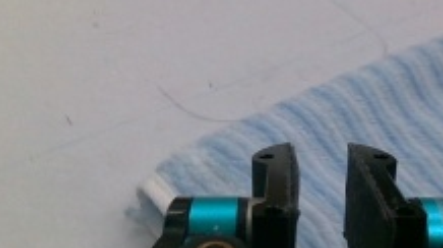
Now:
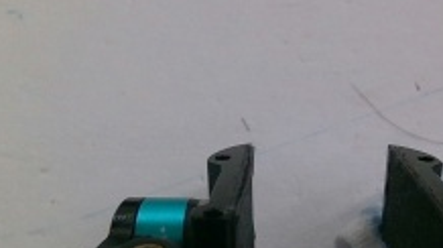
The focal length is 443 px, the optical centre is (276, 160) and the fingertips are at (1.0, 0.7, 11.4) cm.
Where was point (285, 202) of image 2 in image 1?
[100, 170]
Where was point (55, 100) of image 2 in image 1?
out of view
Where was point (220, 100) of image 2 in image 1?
[48, 105]
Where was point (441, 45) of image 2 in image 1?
[232, 54]
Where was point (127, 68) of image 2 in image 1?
out of view
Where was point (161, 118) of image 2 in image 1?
out of view
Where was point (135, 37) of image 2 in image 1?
out of view
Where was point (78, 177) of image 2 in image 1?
out of view
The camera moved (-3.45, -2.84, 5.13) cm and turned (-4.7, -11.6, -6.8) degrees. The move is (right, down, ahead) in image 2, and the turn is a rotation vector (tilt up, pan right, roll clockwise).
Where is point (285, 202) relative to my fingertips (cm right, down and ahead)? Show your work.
In image 1: (100, 170)
Lens distortion: small
With the camera's turn undone = (100, 170) rotated by (4.7, 11.6, 6.8) degrees = (199, 119)
Shift in x = 199 - 285 = -86 px
Pixels from centre = 199 - 276 = -77 px
Depth = (focal length · move right - pixels from centre · move ahead) / shift = (443 · (-3.45) - (-77) · 5.13) / (-86) = (-1528.35 - (-395.01)) / (-86) = -1133.34 / (-86) = 13.2 cm
Right of the camera = (x - centre x) · depth / focal length = (285 - 276) · 13.2 / 443 = 0.3 cm
Down from the camera = (y - centre y) · depth / focal length = (202 - 160) · 13.2 / 443 = 1.3 cm
From the fingertips = (right, down, depth) - fingertips = (0.3, 1.3, 13.2) - (1.0, 0.7, 11.4) = (-0.7, 0.6, 1.8) cm
Between the fingers? no
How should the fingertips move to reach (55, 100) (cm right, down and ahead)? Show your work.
In image 1: out of view, so can't triangulate
Depth by eye ≈ 13.8 cm
Right of the camera = (x - centre x) · depth / focal length = (55 - 276) · 13.8 / 443 = -6.9 cm
Down from the camera = (y - centre y) · depth / focal length = (100 - 160) · 13.8 / 443 = -1.9 cm
From the fingertips = (right, down, depth) - fingertips = (-6.9, -1.9, 13.8) - (1.0, 0.7, 11.4) = (-7.9, -2.6, 2.4) cm
Between the fingers? no
